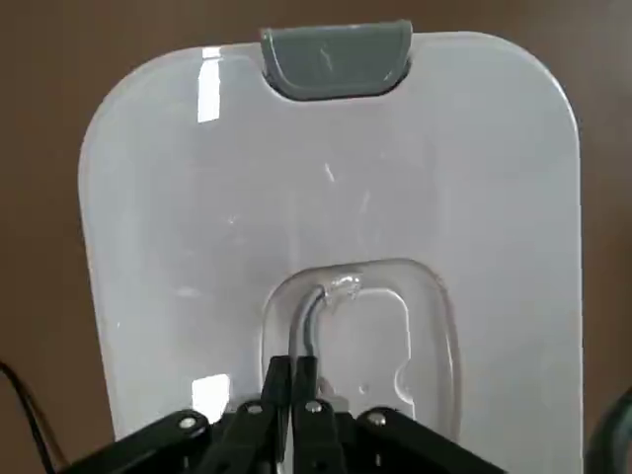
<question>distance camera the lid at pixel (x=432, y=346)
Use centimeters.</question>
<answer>Close to 19.1 centimeters.</answer>
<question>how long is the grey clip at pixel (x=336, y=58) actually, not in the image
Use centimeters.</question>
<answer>Somewhere around 6.3 centimeters.</answer>
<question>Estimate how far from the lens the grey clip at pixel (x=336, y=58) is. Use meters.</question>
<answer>Depth: 0.164 meters.</answer>
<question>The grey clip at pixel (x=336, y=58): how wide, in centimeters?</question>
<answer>I'd estimate 3.0 centimeters.</answer>
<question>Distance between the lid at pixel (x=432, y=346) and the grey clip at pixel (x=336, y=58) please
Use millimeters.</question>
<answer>roughly 143 millimeters</answer>
